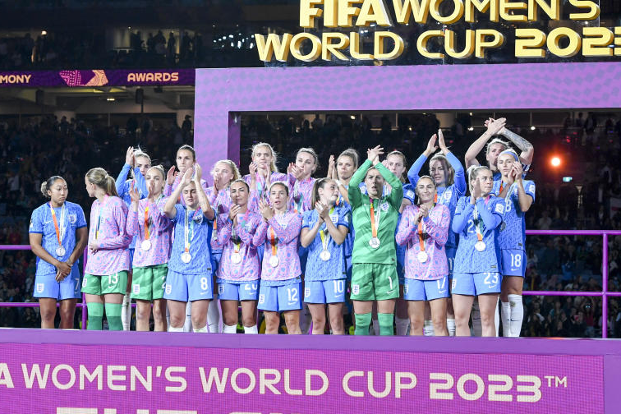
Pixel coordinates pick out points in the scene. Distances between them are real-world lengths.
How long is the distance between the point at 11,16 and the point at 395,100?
3833 cm

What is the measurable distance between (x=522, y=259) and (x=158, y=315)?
299 centimetres

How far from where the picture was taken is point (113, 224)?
671 inches

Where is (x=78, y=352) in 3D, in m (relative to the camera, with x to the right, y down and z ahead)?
(-1.27, 0.80, 11.23)

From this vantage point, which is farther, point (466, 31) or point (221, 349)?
point (466, 31)

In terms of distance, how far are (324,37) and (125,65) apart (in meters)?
33.0

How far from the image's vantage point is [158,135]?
4735 cm

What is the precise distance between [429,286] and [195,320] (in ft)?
6.09

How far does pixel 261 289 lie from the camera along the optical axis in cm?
1583

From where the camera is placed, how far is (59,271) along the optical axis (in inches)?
707

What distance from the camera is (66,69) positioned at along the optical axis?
5055 centimetres

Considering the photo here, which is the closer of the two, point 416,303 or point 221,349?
point 221,349

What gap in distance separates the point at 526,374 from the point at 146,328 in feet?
23.3

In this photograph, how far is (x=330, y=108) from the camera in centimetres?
1802

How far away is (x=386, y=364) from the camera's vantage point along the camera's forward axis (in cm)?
1056

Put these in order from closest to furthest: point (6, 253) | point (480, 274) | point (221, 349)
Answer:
point (221, 349) < point (480, 274) < point (6, 253)

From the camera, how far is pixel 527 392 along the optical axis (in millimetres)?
10160

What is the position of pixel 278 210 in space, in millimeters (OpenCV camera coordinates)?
(-248, 28, 15695)

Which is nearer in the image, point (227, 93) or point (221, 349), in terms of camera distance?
point (221, 349)

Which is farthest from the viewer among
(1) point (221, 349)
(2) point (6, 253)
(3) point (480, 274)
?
(2) point (6, 253)

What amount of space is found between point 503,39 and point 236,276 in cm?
338

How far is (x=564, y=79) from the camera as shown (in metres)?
17.2

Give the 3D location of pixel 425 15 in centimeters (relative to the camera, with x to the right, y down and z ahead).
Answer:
(99, -165, 1768)
